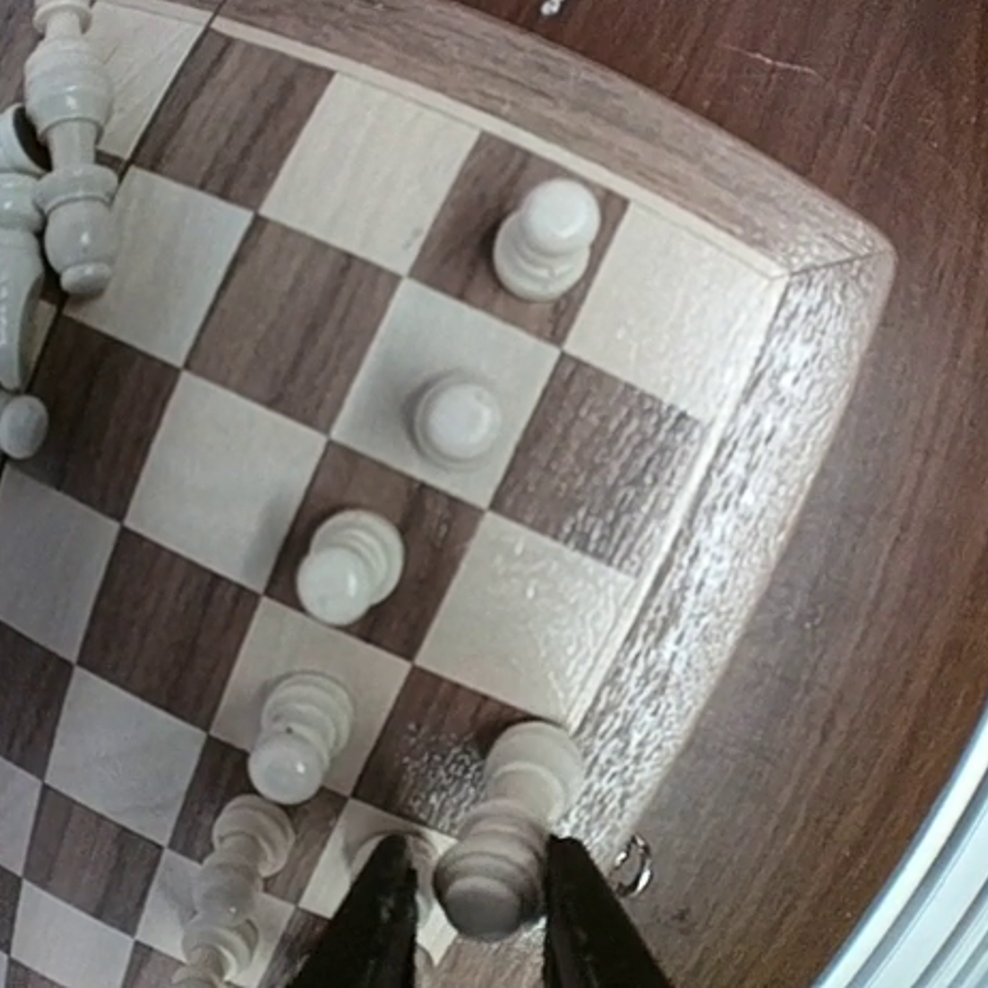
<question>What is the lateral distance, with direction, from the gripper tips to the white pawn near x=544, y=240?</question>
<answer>0.008 metres right.</answer>
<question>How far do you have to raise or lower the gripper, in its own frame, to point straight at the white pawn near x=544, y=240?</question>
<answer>0.079 metres up.</answer>
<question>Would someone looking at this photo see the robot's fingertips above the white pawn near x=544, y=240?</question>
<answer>No.</answer>
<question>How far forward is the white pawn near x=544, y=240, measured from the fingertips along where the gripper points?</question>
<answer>About 0.038 metres.</answer>
